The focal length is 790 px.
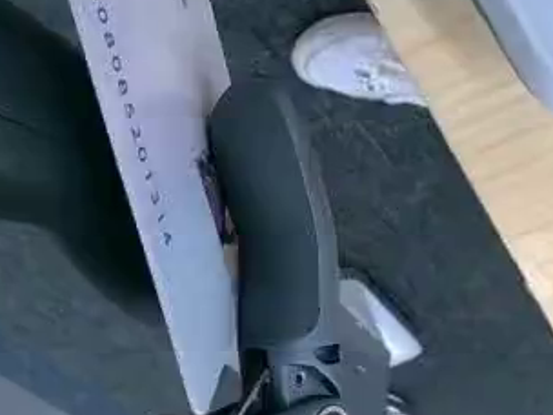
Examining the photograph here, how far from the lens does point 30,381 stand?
1568 mm

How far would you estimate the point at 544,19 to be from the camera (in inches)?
5.54

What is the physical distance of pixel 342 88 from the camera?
109.1 centimetres

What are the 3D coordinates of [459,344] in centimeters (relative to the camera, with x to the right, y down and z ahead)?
(35.8, 27.1, 153.2)

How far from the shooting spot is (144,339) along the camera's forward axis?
1.486 metres

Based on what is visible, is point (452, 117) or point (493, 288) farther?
point (493, 288)

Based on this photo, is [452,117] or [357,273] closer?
[452,117]

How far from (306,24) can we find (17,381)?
3.181ft

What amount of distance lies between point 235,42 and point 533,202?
0.874m

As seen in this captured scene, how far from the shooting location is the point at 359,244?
4.338 ft

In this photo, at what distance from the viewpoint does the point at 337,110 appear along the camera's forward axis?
3.721 ft

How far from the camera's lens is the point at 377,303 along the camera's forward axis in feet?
4.552

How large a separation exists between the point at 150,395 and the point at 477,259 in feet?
2.411

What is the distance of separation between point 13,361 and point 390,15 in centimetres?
149.0

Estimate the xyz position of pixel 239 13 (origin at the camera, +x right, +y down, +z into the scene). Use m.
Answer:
(-0.048, -0.242, 1.028)

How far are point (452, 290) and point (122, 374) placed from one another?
2.210 ft

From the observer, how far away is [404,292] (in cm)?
141.2

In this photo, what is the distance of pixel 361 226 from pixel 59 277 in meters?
0.525

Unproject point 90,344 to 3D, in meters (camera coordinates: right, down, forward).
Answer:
(-0.360, 0.265, 1.490)

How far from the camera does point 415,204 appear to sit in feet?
4.144
